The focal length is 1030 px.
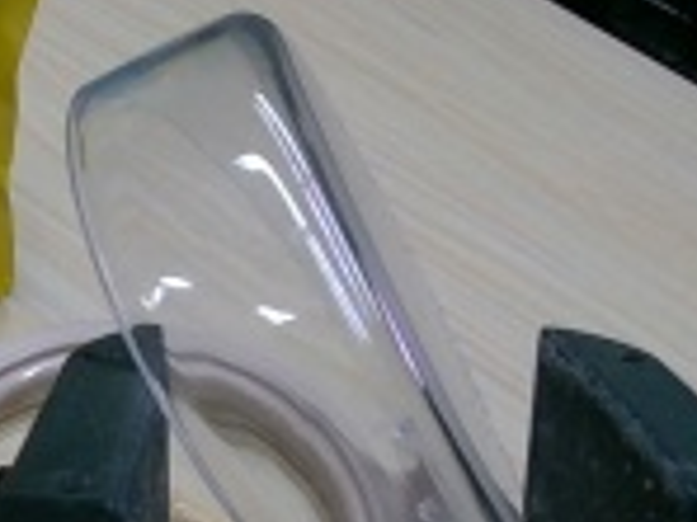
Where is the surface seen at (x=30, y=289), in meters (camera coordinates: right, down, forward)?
(-0.095, 0.008, 0.299)

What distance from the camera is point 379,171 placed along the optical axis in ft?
1.341

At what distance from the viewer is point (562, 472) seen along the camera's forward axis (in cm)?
9.8

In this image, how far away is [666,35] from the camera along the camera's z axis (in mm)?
2067

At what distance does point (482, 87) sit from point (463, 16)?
72 millimetres

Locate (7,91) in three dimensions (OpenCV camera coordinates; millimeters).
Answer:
(-82, -41, 244)

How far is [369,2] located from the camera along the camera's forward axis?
0.528 metres

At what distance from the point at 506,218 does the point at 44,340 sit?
0.913 ft

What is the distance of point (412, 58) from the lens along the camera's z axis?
49.4 cm

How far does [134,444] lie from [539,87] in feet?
1.505

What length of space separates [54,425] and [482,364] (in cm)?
26.8

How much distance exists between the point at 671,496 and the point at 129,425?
0.042 m

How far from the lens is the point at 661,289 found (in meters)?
0.412

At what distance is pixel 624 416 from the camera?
0.087m

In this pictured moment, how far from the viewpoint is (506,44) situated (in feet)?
1.775

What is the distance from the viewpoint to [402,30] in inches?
20.28

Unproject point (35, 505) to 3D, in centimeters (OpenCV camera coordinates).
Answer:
(-2.2, 1.7, 7.0)
